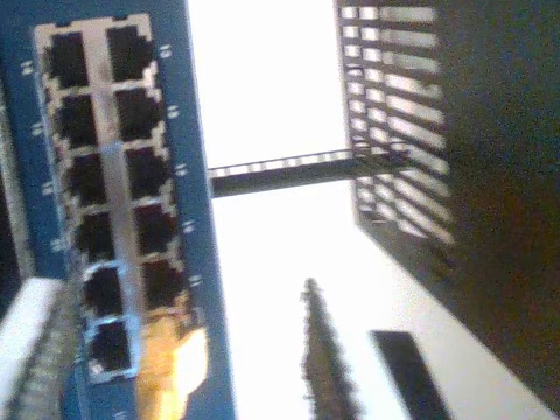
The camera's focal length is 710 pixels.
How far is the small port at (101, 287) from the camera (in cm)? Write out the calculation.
True size ≈ 1.1 cm
Edges: (99, 270), (105, 315)
Apparent size = √((105 − 99)² + (315 − 270)²) = 45 px
Distance from the camera = focal length × true size / apparent size = 710 × 1.1 / 45 = 17.4 cm
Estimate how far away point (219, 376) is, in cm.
17.8
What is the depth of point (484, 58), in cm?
33.8
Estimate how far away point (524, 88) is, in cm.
30.8
